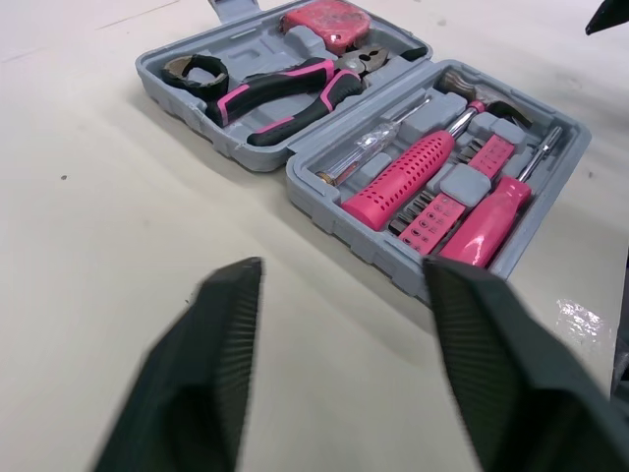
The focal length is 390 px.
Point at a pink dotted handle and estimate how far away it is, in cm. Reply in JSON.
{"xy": [378, 201], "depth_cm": 18.7}
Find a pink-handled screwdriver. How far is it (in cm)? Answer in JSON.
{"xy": [484, 230], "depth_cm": 18.0}
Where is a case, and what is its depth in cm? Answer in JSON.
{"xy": [250, 43], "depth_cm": 27.0}
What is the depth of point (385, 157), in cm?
21.8
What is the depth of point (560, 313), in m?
0.17
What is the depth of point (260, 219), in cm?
18.2
